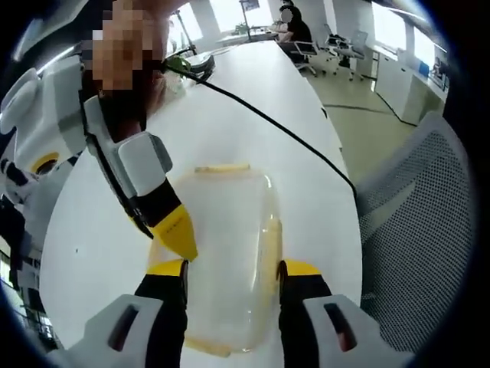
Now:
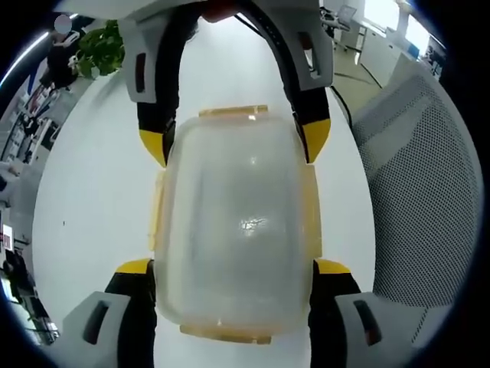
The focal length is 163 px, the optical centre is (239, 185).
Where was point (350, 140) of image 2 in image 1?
[350, 217]
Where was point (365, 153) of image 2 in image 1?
[367, 226]
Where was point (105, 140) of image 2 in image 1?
hidden
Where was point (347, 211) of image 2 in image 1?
hidden
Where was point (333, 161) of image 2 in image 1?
[325, 244]
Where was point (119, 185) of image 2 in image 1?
[128, 239]
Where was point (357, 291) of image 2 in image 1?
on the gripper
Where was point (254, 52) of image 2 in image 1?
[263, 104]
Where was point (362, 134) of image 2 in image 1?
[366, 205]
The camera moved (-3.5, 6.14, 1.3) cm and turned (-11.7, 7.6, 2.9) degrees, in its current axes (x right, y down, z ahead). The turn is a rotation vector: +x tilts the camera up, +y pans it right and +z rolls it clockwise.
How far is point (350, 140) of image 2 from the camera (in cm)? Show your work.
Match in image 1: (350, 217)
Lens distortion: too large to triangulate
Estimated depth: about 19.0 cm
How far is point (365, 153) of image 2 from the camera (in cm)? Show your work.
Match in image 1: (367, 226)
Lens distortion: too large to triangulate
Estimated depth: about 19.6 cm
